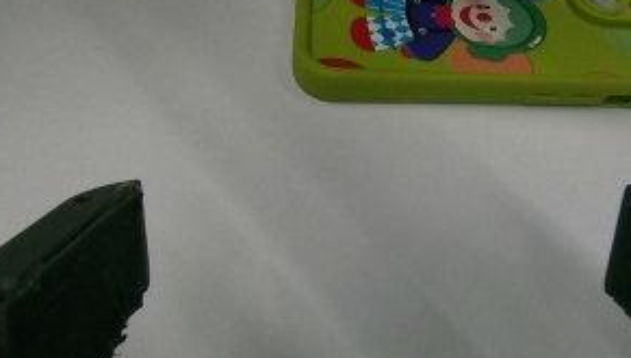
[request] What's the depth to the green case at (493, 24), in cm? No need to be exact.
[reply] Around 18 cm.
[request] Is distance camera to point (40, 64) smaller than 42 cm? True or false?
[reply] True.
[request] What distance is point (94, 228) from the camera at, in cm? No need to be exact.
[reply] Around 7 cm.
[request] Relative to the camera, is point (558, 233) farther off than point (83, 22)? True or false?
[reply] False.
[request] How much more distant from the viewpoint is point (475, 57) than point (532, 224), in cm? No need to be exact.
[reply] Around 2 cm.
